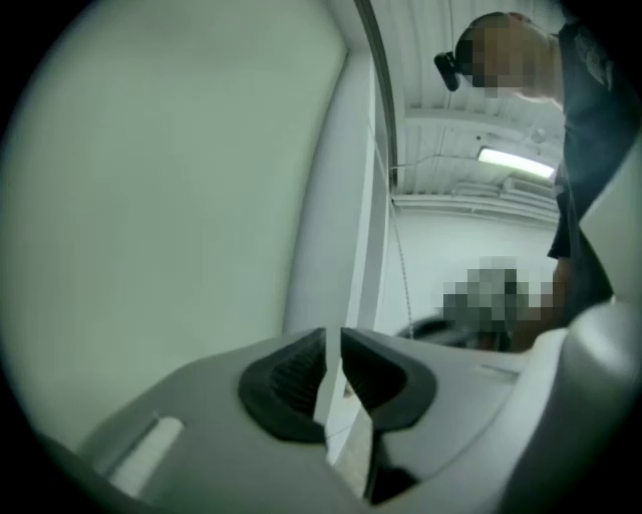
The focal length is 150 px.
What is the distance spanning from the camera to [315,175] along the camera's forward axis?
33.7 centimetres

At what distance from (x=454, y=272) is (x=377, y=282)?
1.884m

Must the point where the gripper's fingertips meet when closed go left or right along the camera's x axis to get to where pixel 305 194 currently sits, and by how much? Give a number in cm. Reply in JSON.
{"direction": "left", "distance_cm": 5.6}

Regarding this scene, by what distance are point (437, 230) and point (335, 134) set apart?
2548mm

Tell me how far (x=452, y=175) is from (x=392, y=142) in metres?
1.132

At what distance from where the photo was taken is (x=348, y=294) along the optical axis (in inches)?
9.84

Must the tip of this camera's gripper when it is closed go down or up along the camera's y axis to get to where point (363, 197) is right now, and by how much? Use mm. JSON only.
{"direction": "up", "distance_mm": 170}

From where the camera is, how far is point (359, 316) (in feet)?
3.194

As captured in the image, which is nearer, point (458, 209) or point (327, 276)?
point (327, 276)

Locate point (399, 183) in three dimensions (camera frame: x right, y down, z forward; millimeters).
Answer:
(1098, -1087, 2001)

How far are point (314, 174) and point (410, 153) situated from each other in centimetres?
203.2

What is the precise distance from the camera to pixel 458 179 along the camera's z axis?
1.684 metres

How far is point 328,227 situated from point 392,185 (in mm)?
2384

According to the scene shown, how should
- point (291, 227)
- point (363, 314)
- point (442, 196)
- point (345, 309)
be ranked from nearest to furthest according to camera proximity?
point (345, 309), point (291, 227), point (363, 314), point (442, 196)

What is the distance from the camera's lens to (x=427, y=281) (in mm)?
2053

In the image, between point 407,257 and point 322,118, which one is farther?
point 407,257

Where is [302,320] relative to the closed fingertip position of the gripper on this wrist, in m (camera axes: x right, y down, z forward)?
(-0.053, 0.069, 0.160)

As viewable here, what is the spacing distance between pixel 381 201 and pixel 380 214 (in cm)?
11.5

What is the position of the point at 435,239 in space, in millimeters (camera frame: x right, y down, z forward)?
(1777, -266, 2130)

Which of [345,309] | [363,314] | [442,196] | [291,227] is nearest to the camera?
[345,309]

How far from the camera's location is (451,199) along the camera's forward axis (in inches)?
69.72

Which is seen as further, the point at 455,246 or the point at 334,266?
the point at 455,246

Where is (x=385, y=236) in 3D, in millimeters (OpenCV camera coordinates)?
(442, -144, 1074)

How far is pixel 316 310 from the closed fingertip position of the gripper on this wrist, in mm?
162

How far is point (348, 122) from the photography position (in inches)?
13.56

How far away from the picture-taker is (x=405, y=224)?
7.762ft

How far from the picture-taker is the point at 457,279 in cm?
187.1
